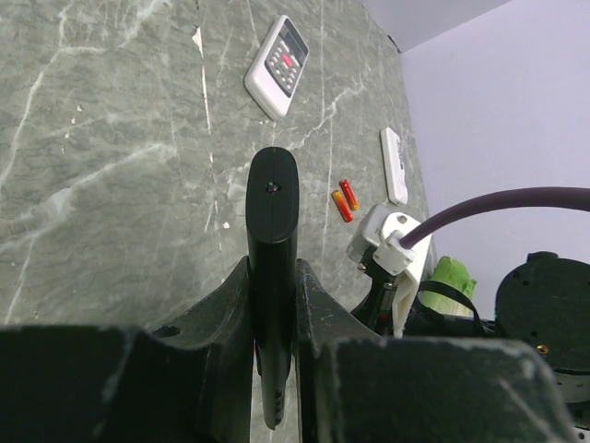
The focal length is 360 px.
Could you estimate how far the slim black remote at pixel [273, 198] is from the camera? ~95 mm.
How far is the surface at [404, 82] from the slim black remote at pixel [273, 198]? ~837 mm.
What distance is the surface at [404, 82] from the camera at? ~825 mm.
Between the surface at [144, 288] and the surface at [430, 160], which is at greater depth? The surface at [430, 160].
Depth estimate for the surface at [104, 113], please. ~226 mm.
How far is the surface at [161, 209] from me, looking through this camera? ~247 mm.
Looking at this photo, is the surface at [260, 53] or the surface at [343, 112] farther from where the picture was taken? The surface at [343, 112].
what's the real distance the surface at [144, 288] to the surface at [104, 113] ~113 mm.
